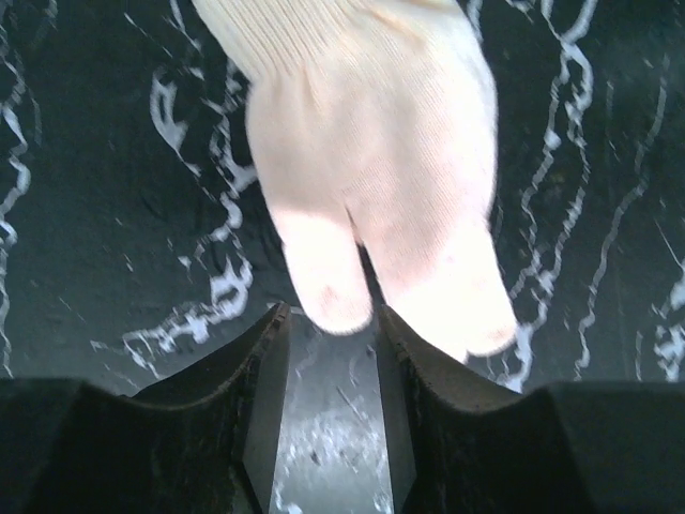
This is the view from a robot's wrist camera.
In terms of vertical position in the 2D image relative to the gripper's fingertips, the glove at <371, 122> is further up.
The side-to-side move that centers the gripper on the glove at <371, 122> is 15mm to the right.
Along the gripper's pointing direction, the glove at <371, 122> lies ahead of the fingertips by 69mm.
